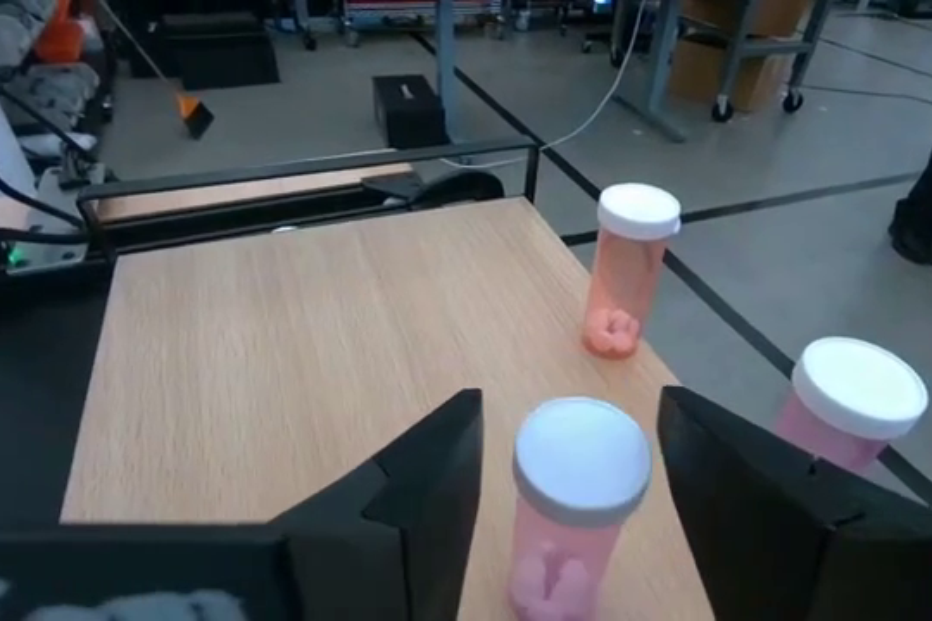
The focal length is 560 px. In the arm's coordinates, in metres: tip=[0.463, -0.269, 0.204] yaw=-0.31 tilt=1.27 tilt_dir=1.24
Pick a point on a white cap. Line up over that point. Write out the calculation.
White cap: pixel (862, 388)
Going straight down, the gripper lands at: (569, 414)
Error right in the image ≈ 0.067 m
Error up in the image ≈ 0.012 m
Image right, in the arm's axes = (cos(yaw), sin(yaw)) = (cos(-0.31), sin(-0.31)) = (0.952, -0.305)
Image up, in the arm's axes = (-sin(yaw), cos(yaw)) = (0.305, 0.952)
Move = error right × image right + error up × image up = 0.067 × (0.952, -0.305) + 0.012 × (0.305, 0.952) = (0.067, -0.009) m
Target = tip + move = (0.463, -0.269) + (0.067, -0.009) = (0.530, -0.278) m
Length of the move = √(0.067² + (-0.009)²) = 0.068 m
Already lined up (within 0.02 m)? 0.068 ≥ 0.02, so no
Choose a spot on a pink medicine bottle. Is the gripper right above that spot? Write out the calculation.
Pink medicine bottle: pixel (639, 207)
Going straight down, the gripper lands at: (569, 414)
Error right in the image ≈ 0.029 m
Error up in the image ≈ 0.089 m
Image right, in the arm's axes = (cos(yaw), sin(yaw)) = (cos(-0.31), sin(-0.31)) = (0.952, -0.305)
Image up, in the arm's axes = (-sin(yaw), cos(yaw)) = (0.305, 0.952)
Move = error right × image right + error up × image up = 0.029 × (0.952, -0.305) + 0.089 × (0.305, 0.952) = (0.055, 0.076) m
Target = tip + move = (0.463, -0.269) + (0.055, 0.076) = (0.518, -0.193) m
Length of the move = √(0.055² + 0.076²) = 0.094 m
Lined up (within 0.02 m)? 0.094 ≥ 0.02, so no
